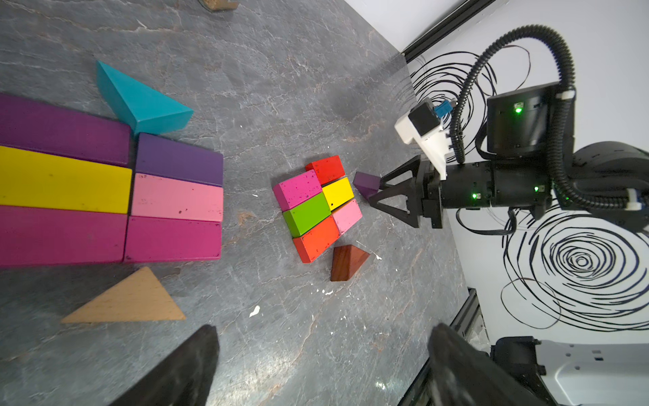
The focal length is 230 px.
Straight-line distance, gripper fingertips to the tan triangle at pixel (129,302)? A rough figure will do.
12 centimeters

